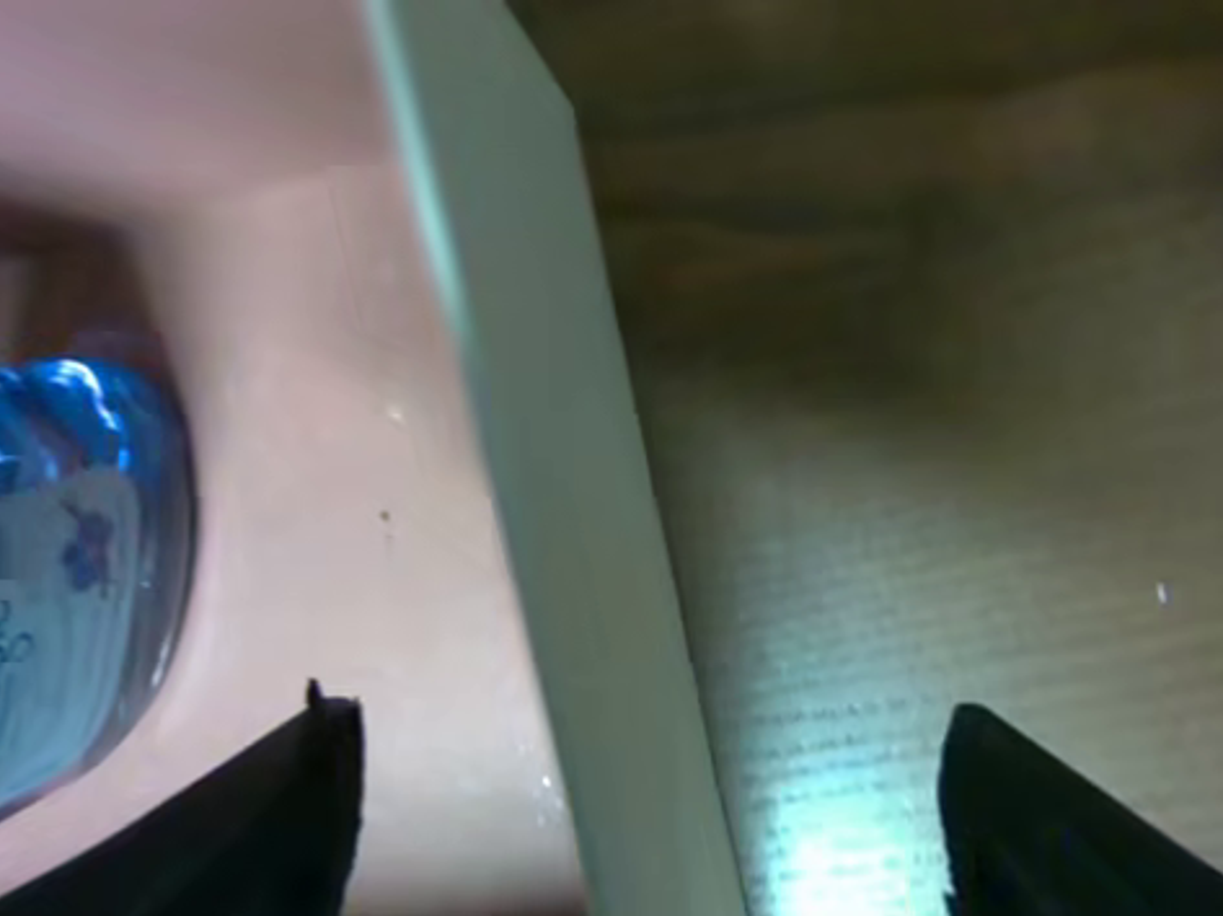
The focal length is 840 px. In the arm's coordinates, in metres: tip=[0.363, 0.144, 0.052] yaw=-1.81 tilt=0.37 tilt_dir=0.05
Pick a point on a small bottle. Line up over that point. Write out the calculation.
Small bottle: pixel (11, 469)
Spot straight below the gripper: (678, 655)
Error right in the picture ≈ -0.097 m
Error up in the picture ≈ 0.031 m
Picture right, in the arm's axes = (cos(yaw), sin(yaw)) = (cos(-1.81), sin(-1.81)) = (-0.237, -0.972)
Picture up, in the arm's axes = (-sin(yaw), cos(yaw)) = (0.972, -0.237)
Move = error right · picture right + error up · picture up = -0.097 · (-0.237, -0.972) + 0.031 · (0.972, -0.237) = (0.053, 0.087) m
Goal = tip + move = (0.363, 0.144) + (0.053, 0.087) = (0.416, 0.231) m
Distance to move = √(0.053² + 0.087²) = 0.102 m
Already lined up (within 0.02 m)? 0.102 ≥ 0.02, so no
